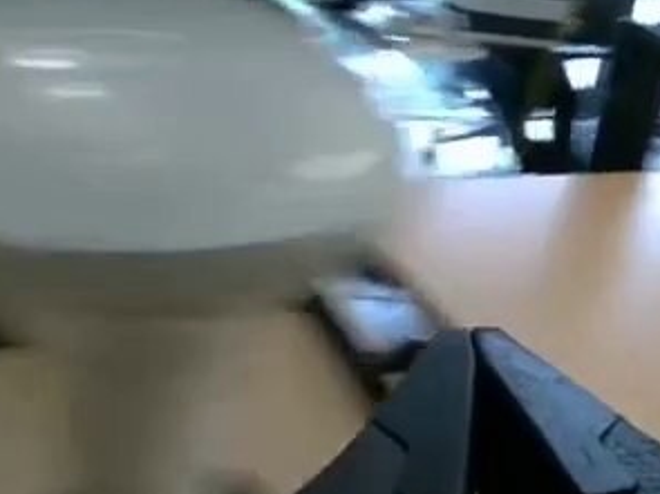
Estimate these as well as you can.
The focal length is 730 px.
Say whether point (464, 43) sits closer to the lens than point (23, 461) does. (Y/N) -> N
What's the depth of point (318, 374) in this frame? -> About 0.58 m.
Distance of point (466, 356) from the lens? -> Estimated at 0.09 m.
From this vantage point, how far off is point (435, 3)? -> Point (435, 3) sits about 2.25 m away.
What's the camera depth reading for point (658, 412)? -> Close to 0.58 m.
